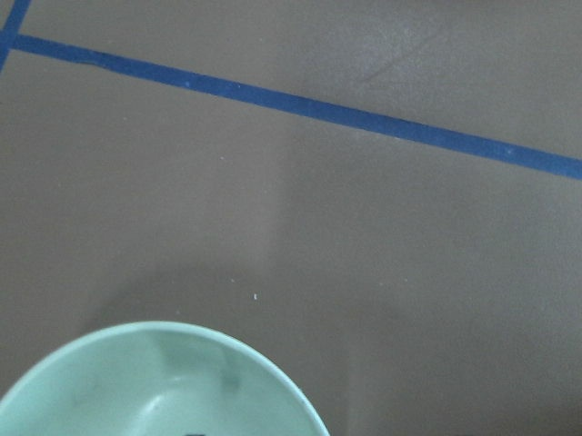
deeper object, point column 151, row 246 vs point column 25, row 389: Point column 151, row 246
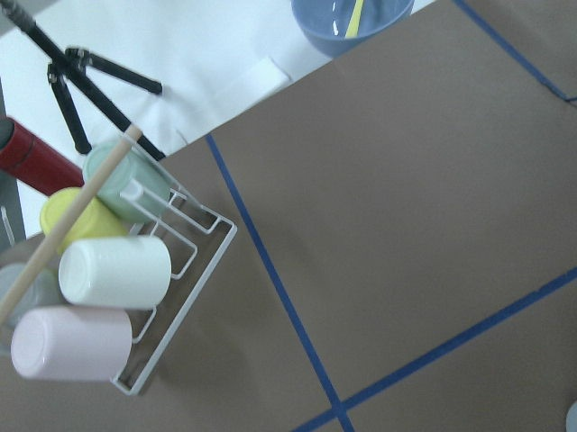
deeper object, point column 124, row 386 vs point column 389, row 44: Point column 389, row 44
